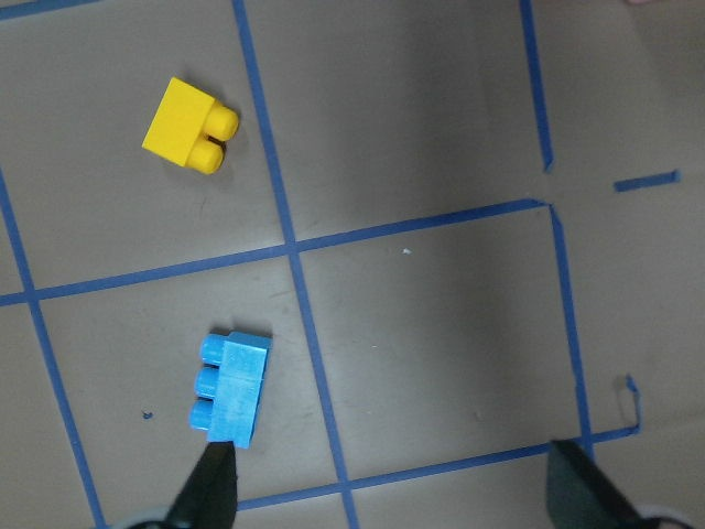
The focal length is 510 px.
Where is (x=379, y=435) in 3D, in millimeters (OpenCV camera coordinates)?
(23, 160, 484)

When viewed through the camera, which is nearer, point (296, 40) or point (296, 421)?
point (296, 40)

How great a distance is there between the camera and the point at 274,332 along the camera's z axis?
1.531 feet

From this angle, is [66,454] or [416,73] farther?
[66,454]

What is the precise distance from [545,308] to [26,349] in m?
0.474

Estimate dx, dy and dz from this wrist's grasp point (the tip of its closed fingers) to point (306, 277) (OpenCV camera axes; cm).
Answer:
(-5.6, -4.8, 30.0)

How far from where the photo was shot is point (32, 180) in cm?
43.9

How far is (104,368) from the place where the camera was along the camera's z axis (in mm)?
465

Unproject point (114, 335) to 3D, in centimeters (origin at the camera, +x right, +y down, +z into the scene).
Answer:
(-21.8, 6.2, 46.1)

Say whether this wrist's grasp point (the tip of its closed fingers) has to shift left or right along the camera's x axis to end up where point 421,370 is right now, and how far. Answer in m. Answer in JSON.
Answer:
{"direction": "right", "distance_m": 0.049}

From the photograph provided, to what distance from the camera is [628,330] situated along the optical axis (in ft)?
1.568

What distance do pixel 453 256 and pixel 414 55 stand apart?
177mm

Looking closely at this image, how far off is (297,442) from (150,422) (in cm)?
13.8

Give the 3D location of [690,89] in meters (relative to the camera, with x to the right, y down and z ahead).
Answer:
(0.295, -0.156, 0.448)

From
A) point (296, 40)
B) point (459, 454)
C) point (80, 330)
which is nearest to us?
point (296, 40)

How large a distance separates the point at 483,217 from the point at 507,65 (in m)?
0.132

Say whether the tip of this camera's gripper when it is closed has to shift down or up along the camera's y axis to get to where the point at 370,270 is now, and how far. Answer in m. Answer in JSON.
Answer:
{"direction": "up", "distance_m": 0.054}

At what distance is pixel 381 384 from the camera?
1.565 ft

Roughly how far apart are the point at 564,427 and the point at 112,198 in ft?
1.527

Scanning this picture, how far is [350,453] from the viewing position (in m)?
0.486

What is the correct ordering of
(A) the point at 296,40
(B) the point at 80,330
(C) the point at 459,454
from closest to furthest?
(A) the point at 296,40 → (B) the point at 80,330 → (C) the point at 459,454

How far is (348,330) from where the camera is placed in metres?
0.468

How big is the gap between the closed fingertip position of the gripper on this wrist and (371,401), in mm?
326

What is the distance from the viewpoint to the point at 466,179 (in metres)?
0.453

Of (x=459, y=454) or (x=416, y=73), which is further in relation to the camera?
(x=459, y=454)

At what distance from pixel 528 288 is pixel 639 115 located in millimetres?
180

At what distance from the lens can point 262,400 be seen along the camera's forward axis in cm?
47.6
